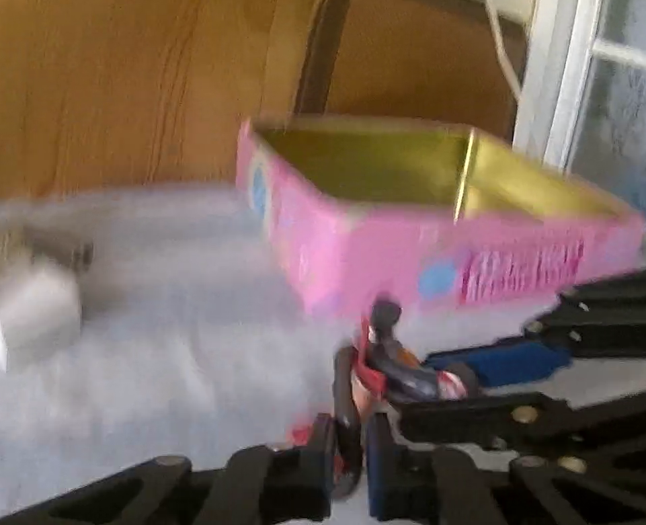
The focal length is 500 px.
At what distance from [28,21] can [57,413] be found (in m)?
0.374

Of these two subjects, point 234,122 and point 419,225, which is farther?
point 234,122

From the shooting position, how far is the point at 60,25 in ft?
1.272

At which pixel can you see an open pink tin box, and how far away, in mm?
[429,225], 285 mm

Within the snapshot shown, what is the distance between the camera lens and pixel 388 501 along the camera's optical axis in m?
0.089

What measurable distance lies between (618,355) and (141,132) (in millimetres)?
473

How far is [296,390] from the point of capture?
0.771 ft

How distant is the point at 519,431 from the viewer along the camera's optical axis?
0.462ft

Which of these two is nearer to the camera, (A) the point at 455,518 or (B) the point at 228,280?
(A) the point at 455,518

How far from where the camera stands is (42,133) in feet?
1.420

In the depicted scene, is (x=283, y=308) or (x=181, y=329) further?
(x=283, y=308)

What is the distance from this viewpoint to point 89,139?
464 mm

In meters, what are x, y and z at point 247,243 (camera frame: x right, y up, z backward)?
(-0.059, 0.016, -0.393)

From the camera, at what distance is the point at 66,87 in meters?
0.423

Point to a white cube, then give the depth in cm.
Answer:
(28, 311), 22.9 cm

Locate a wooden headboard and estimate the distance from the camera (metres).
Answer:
(58, 23), 0.386 metres

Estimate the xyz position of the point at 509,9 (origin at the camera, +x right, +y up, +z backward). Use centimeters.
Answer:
(26.5, 38.0, -63.6)

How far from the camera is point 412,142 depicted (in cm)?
58.8

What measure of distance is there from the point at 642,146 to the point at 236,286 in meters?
0.597

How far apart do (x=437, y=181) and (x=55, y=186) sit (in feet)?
1.460

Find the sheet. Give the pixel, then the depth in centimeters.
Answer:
[171, 359], 24.7 centimeters
